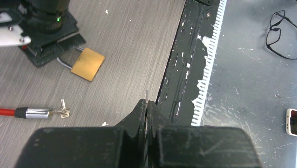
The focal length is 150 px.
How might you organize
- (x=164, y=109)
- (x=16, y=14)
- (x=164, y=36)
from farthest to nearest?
1. (x=164, y=36)
2. (x=164, y=109)
3. (x=16, y=14)

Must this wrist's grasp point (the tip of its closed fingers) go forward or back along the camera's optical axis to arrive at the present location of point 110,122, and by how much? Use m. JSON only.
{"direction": "forward", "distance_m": 0.198}

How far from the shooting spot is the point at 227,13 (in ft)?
1.56

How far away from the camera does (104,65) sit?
36.4cm

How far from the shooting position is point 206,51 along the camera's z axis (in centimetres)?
43.3

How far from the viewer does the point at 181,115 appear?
1.266ft

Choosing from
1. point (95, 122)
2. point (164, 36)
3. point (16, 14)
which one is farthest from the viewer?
point (164, 36)

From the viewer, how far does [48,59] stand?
0.805ft

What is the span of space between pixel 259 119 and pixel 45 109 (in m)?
0.55

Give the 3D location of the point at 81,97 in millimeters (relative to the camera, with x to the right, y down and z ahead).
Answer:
(-150, 29, 341)

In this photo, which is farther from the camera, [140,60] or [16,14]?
[140,60]

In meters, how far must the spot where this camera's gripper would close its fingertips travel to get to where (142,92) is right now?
0.23

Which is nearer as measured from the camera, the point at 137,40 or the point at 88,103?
the point at 88,103

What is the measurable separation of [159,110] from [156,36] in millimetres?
199

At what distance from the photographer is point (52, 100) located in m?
0.33

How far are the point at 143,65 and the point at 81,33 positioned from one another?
6.60 inches

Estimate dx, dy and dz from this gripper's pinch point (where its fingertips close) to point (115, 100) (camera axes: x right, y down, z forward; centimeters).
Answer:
(-7.5, 1.8, 20.8)

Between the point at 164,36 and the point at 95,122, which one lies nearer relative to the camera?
the point at 95,122

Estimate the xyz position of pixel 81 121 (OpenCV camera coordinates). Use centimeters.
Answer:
(-14.9, 8.1, 33.3)

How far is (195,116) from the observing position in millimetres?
395

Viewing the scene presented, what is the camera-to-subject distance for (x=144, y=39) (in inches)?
15.69

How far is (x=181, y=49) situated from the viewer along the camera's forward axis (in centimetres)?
42.0

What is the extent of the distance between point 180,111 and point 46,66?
0.33 meters

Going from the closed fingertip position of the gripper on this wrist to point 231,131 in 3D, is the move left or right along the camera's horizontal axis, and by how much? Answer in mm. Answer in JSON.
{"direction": "right", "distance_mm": 22}

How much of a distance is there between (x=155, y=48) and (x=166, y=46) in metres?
0.03

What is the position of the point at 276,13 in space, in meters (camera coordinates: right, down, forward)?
(0.445, -0.249, 0.523)

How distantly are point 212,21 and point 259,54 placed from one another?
188 mm
